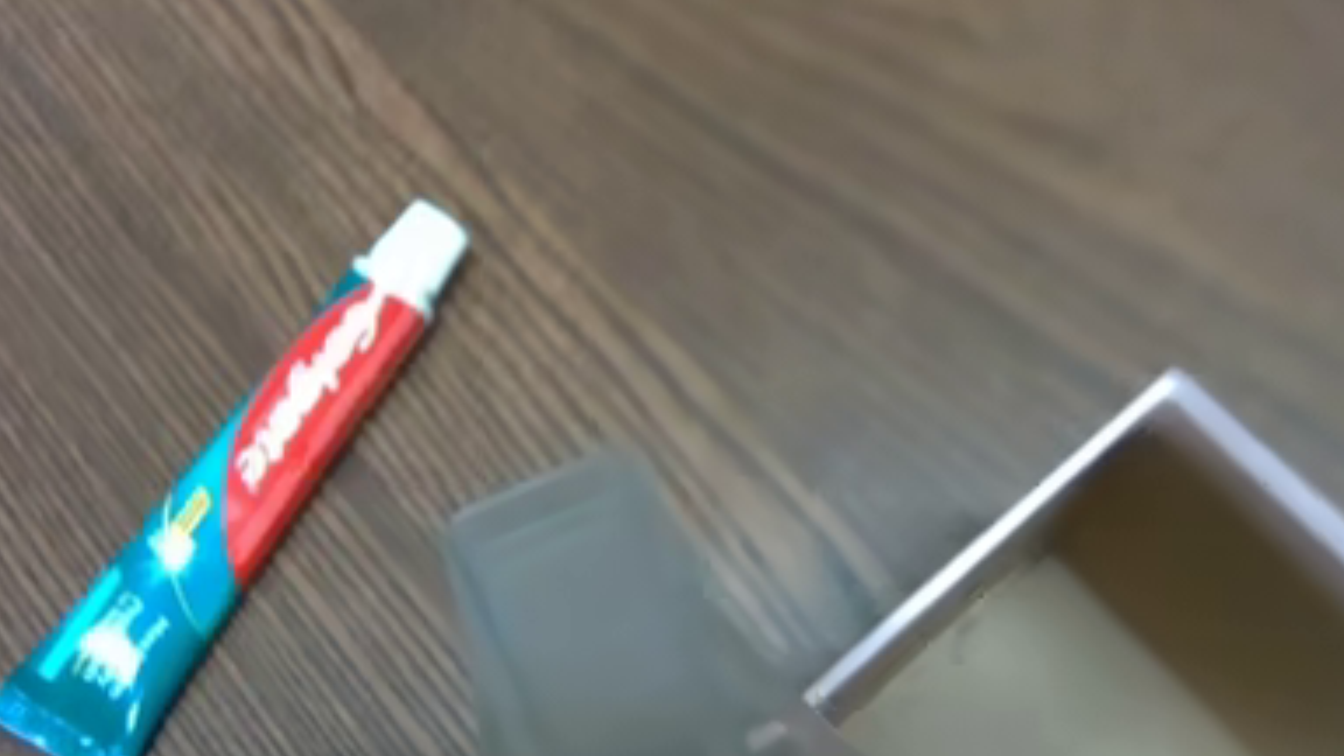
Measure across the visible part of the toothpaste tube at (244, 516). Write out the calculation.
Real size ≈ 13.8 cm
Endpoints: (47, 752), (454, 267)
Apparent size = sqrt((454 - 47)^2 + (752 - 267)^2) = 633 px
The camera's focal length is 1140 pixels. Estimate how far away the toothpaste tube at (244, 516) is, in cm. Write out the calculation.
Distance from the camera = focal length * real size / apparent size = 1140 * 13.8 / 633 = 24.9 cm
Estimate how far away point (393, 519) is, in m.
0.267
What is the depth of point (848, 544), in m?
0.266
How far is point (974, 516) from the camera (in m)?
0.268
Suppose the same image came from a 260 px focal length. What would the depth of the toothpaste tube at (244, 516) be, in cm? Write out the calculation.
Distance from the camera = focal length * real size / apparent size = 260 * 13.8 / 633 = 5.7 cm
